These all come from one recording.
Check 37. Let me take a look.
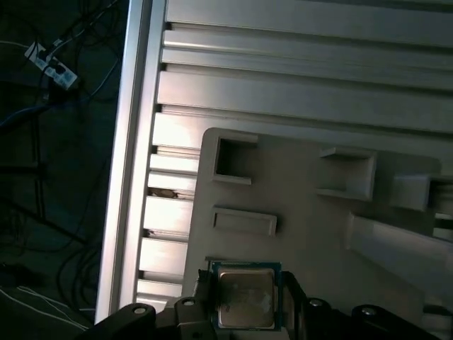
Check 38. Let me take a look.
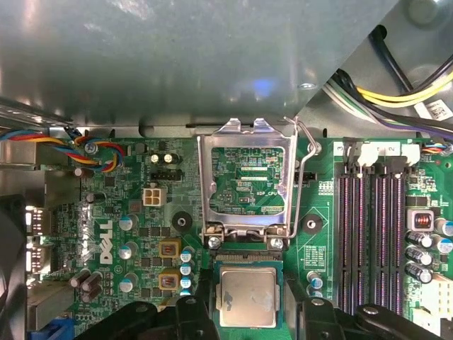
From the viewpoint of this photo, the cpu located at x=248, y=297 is 14.8 centimetres away.
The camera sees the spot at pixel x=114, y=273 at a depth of 16.8 centimetres.
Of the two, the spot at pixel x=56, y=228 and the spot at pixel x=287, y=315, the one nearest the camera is the spot at pixel x=287, y=315.
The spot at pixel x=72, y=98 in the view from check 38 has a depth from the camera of 11.2 centimetres.
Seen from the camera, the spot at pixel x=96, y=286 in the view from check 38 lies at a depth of 16.4 centimetres.
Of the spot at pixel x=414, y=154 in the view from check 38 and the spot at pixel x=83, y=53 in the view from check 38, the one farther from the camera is the spot at pixel x=414, y=154 in the view from check 38.
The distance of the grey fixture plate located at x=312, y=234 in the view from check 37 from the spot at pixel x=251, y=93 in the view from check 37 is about 14.2 centimetres.
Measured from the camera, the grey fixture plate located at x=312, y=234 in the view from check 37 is 25.3 centimetres away.
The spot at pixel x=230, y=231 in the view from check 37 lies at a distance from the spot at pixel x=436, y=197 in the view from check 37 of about 17.6 centimetres.
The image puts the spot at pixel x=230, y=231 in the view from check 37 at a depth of 25.3 centimetres.
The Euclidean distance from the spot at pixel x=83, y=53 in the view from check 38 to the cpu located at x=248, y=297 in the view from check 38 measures 13.3 centimetres.
